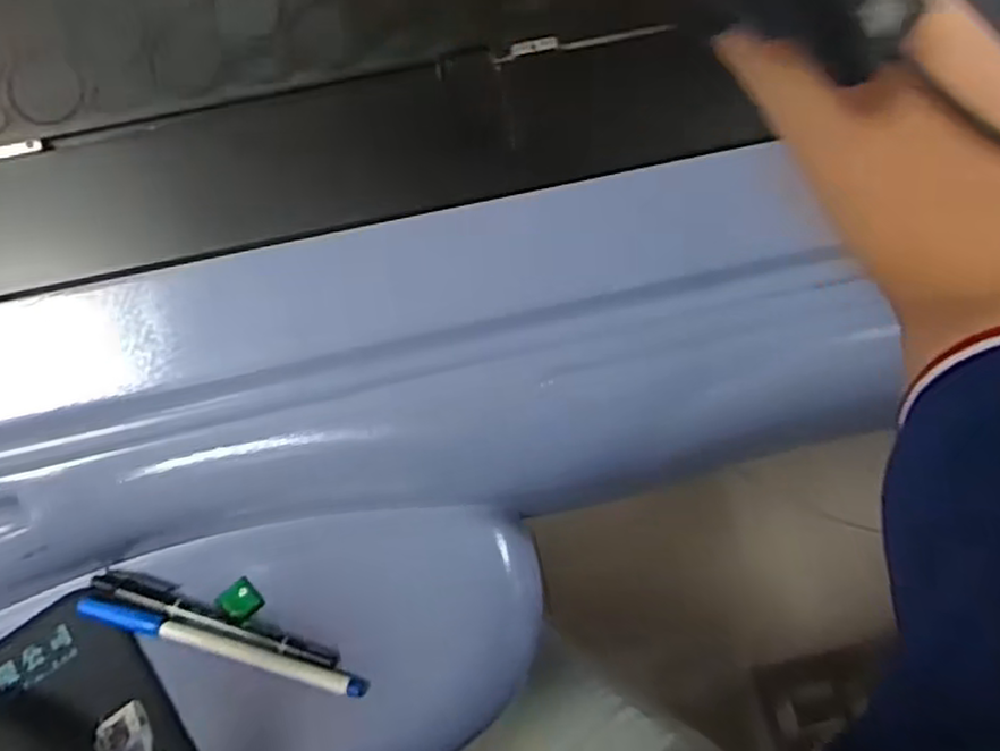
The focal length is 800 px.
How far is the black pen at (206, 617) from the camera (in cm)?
43.5
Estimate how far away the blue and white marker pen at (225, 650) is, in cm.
42.7
